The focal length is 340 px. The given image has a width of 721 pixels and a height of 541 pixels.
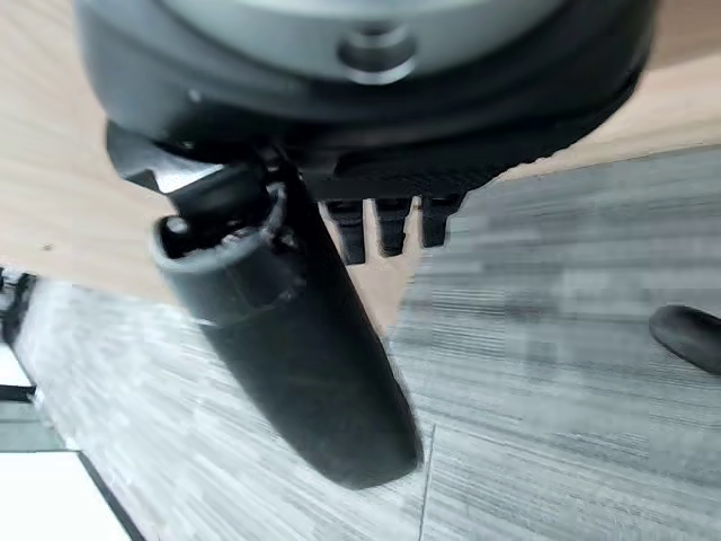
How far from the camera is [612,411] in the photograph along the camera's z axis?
510 mm

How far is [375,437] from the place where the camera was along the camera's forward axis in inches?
3.21

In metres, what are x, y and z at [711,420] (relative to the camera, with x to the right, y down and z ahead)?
(0.464, 0.184, 0.438)

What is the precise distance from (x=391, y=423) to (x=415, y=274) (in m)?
0.671

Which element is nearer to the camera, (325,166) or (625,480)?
(325,166)

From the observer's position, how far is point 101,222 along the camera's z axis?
365mm

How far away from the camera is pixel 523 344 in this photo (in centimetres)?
61.9

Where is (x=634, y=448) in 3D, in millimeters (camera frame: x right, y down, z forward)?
(393, 238, 481)

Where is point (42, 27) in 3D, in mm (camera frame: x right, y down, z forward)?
(-283, -227, 295)

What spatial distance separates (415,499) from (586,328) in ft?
1.499

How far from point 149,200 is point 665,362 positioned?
28.21 inches

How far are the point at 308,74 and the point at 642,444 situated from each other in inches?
25.51

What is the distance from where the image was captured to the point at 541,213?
2.186ft

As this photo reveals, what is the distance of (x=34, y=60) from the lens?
0.298 m

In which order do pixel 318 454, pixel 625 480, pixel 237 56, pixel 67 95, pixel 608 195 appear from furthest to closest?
pixel 608 195 → pixel 625 480 → pixel 67 95 → pixel 318 454 → pixel 237 56

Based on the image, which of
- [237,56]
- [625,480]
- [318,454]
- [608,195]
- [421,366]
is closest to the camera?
[237,56]

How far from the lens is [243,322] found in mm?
63

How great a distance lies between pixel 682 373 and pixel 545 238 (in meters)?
0.291

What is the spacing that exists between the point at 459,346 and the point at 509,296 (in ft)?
0.465

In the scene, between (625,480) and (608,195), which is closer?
(625,480)

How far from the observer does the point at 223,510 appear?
107.8 cm

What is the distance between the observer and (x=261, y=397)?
0.074 meters

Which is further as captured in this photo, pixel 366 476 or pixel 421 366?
pixel 421 366
